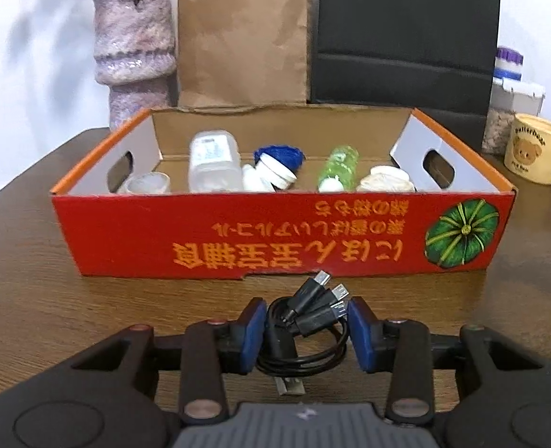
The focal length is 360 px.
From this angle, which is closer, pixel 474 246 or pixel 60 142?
pixel 474 246

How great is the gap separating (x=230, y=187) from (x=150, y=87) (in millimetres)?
332

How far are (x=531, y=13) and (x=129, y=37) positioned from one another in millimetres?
664

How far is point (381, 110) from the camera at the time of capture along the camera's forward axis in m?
0.397

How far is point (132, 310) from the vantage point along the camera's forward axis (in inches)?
8.63

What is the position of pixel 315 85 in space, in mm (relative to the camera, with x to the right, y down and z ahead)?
(51, -186, 451)

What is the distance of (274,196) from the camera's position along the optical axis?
0.206m

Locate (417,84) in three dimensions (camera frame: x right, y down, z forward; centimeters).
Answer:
(18.9, -19.0, 42.7)

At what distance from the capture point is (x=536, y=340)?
180 millimetres

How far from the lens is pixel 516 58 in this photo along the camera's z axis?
0.388 meters

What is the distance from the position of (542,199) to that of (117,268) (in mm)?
461

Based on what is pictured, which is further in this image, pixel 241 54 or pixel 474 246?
pixel 241 54

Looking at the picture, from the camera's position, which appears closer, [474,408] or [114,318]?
[474,408]

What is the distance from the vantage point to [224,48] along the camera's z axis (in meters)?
0.475

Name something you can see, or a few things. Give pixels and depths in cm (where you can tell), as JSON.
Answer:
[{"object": "red cardboard box", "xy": [282, 241], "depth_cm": 22.5}, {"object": "small black coiled cable", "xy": [305, 329]}, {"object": "black paper bag", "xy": [405, 24], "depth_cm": 38.9}, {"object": "green bottle", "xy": [339, 167], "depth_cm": 33.2}, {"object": "brown paper bag", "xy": [244, 39], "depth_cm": 46.3}, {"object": "clear bottle", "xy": [214, 160]}]

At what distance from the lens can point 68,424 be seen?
4.9cm

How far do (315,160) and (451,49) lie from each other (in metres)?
0.246

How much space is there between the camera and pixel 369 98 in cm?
44.7
